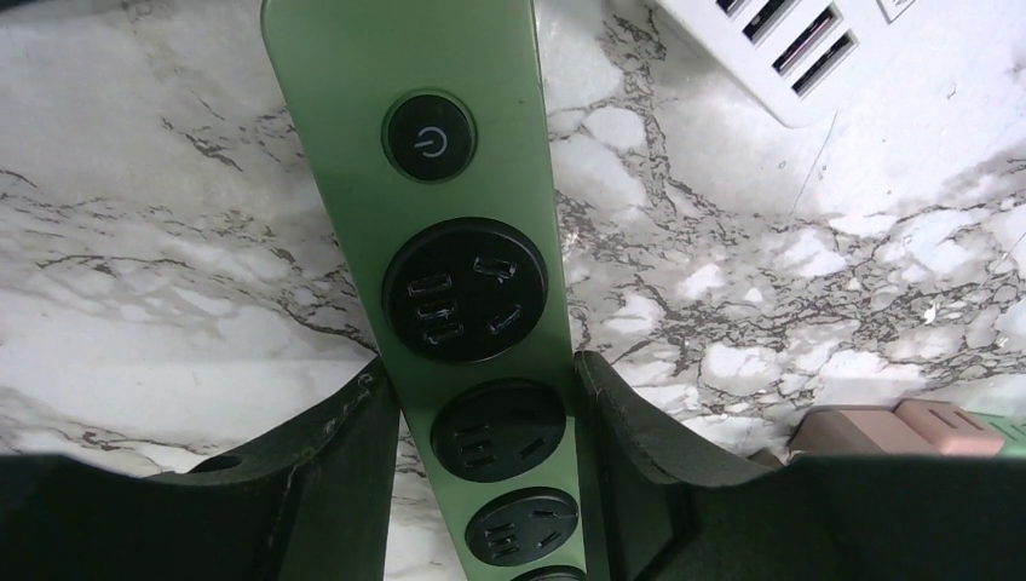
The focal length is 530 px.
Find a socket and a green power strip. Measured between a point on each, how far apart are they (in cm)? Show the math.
Socket: pixel (500, 426), depth ≈ 13.6 cm
Green power strip: pixel (411, 75), depth ≈ 8.9 cm
Difference in the image plane ≈ 7.2 cm
Depth difference = 13.6 - 8.9 = 4.7 cm
Distance = √(difference in the image plane² + depth difference²) = √(7.2² + 4.7²) = 8.6 cm
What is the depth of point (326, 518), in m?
0.07
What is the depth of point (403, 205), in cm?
10.1
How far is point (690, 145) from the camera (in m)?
0.14
